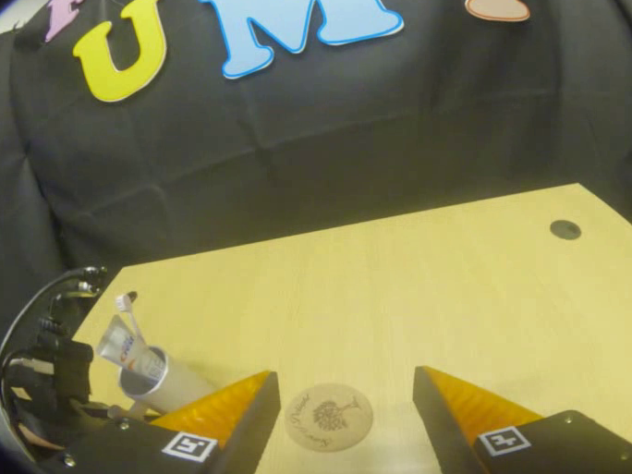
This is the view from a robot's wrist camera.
Taking the point at (x=278, y=175) as the closer one, how much farther is the point at (x=132, y=231) in centimeters? Number only.

12.4

What's the distance to the point at (x=524, y=121) from the camera position in centimeters? Number only.

44.9

So how far away from us is the point at (x=239, y=339) in this picture in centimeters? Number only.

38.3

